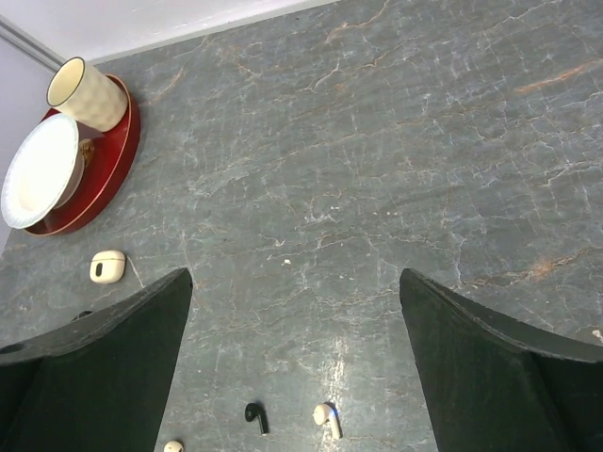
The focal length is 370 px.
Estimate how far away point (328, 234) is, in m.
0.383
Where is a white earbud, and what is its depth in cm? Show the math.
Position in the image: (325, 413)
Endpoints: (315, 408), (339, 428)
Span in the image = √((339 - 315)² + (428 - 408)²) = 31 px
Real span ≈ 2.6 cm
Depth = focal length · real span / span in the image = 370 · 2.6 / 31 = 31.0 cm
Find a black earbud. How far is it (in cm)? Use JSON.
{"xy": [254, 410], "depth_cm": 35.4}
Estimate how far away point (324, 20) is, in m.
0.479
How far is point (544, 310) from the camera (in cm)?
28.0
